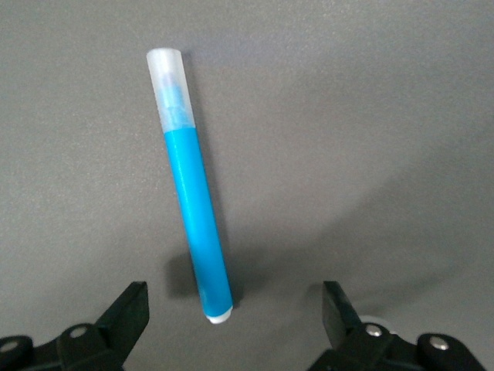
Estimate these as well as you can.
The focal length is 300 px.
From where the picture was taken, the blue marker at (165, 63) is about 5 inches away.
Based on the photo, the length of the blue marker at (165, 63) is estimated at 5 inches.
